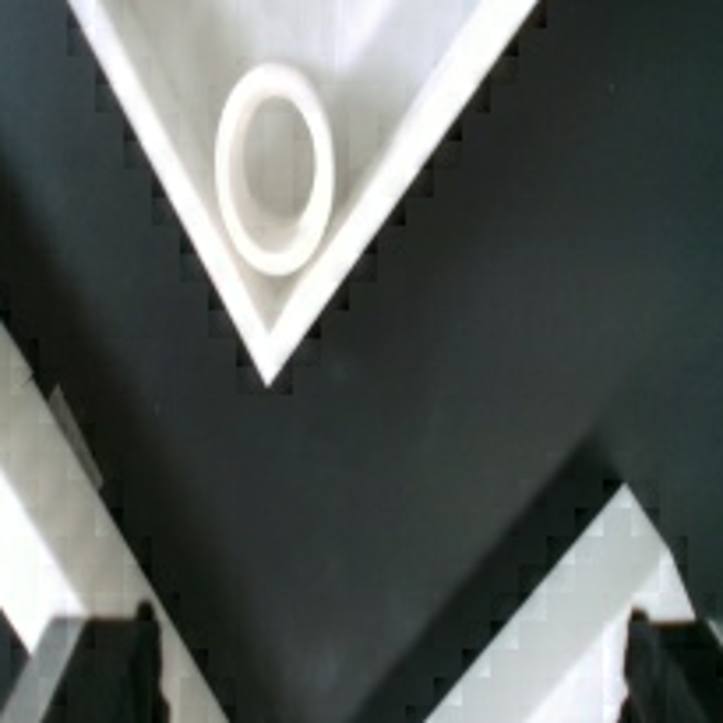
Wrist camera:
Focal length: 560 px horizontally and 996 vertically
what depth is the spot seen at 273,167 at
about 17.7 cm
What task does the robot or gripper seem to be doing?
It seems to be handling or assembling white parts on a dark surface.
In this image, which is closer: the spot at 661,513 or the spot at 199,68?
the spot at 199,68
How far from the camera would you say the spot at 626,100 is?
about 18.3 cm
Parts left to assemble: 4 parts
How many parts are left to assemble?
4 parts
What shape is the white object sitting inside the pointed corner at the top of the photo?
Ring
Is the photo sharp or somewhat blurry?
It is somewhat blurry, with blocky compression marks along the edges.
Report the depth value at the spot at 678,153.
about 18.7 cm
